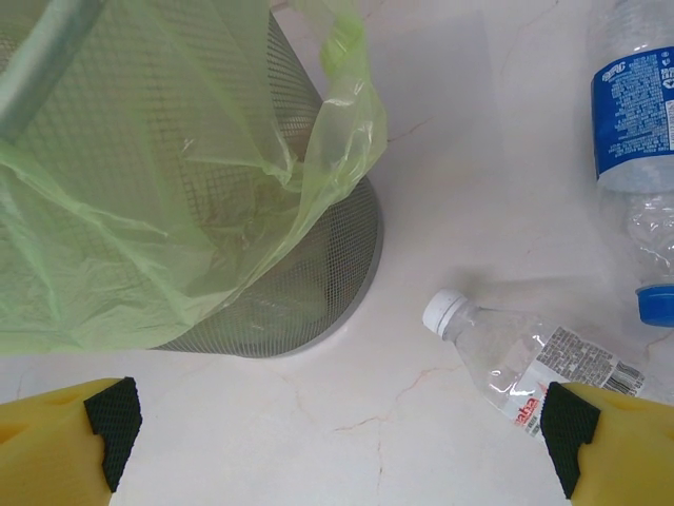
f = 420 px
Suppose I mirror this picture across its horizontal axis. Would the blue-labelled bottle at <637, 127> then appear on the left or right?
right

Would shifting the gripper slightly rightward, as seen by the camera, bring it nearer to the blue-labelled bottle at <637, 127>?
yes

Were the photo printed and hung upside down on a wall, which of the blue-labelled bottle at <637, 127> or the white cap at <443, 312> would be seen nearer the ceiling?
the white cap

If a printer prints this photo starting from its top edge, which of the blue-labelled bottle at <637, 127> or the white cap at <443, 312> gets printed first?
the blue-labelled bottle

